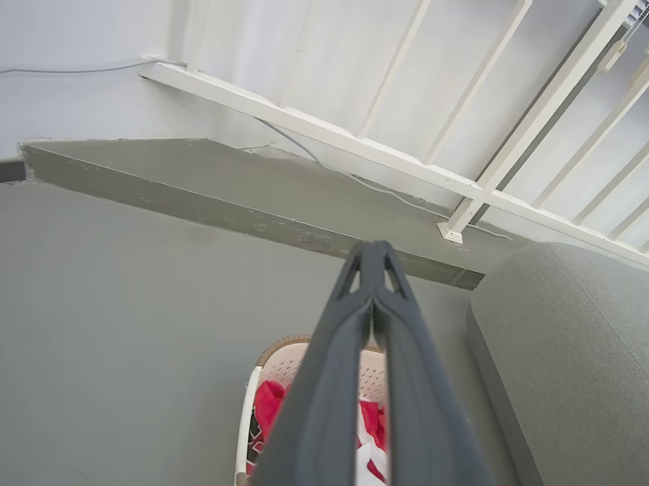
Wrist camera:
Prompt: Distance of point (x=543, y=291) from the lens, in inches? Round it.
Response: roughly 21 inches

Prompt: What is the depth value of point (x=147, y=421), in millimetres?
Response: roughly 449 millimetres

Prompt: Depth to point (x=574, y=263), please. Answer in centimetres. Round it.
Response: roughly 54 centimetres

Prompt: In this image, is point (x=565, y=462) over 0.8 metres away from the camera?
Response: no

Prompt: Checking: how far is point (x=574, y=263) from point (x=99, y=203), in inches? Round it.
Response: roughly 36 inches

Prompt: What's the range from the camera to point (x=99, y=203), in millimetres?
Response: roughly 682 millimetres

